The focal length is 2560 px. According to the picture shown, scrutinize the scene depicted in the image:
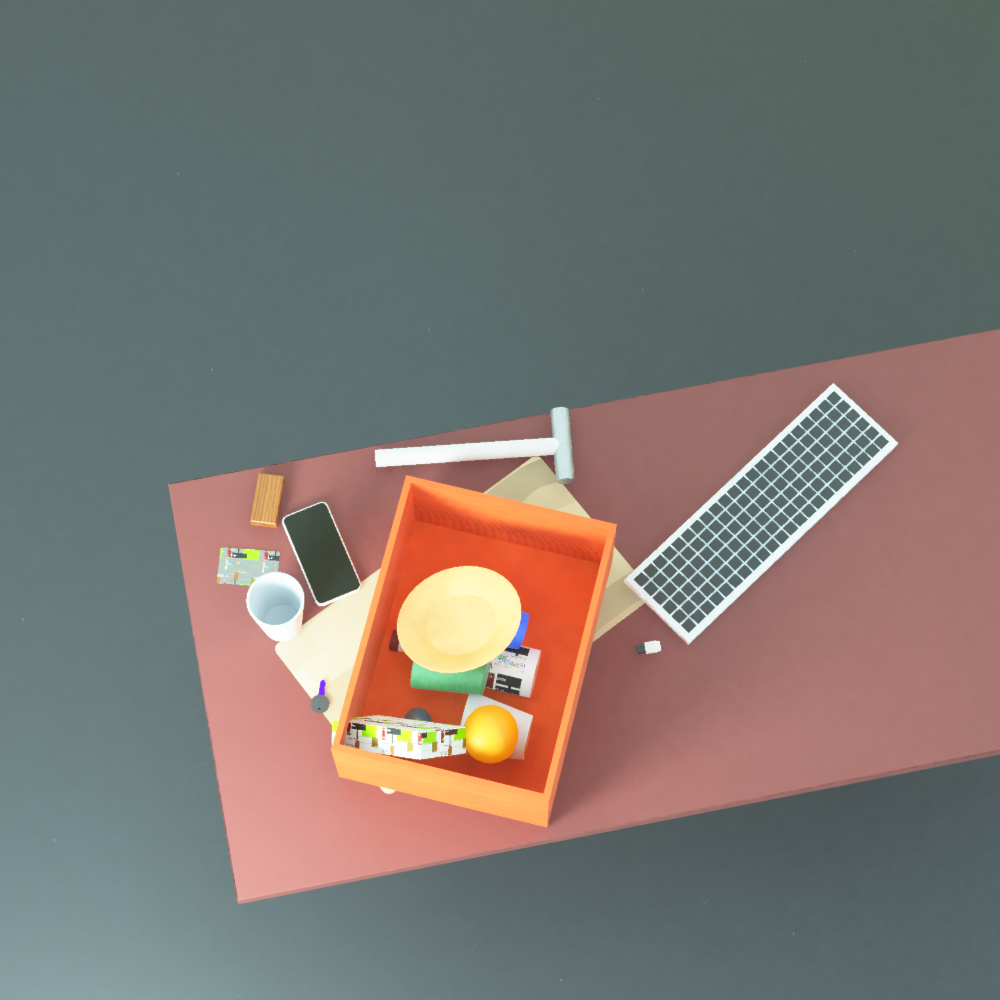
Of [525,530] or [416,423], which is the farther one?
[416,423]

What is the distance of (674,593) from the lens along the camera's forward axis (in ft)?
11.990

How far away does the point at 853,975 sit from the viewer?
419.9 cm

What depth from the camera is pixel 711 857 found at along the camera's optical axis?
426.3cm

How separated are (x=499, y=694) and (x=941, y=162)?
1.597m

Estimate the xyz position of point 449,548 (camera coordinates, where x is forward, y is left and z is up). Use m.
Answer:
(3.689, 0.073, -0.070)

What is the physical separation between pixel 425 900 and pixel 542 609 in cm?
79.5

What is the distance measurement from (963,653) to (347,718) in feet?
2.916

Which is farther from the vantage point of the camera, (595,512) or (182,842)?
(182,842)

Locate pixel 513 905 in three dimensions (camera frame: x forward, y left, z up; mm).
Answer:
(4239, -22, -672)

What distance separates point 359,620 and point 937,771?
3.857ft

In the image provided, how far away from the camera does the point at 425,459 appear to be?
12.186 feet

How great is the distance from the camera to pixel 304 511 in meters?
3.703

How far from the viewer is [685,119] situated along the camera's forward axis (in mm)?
4701

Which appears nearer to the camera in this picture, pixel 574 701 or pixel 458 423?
pixel 574 701

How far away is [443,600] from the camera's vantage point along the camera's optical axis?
11.623 feet

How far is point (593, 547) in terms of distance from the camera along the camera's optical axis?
3617mm

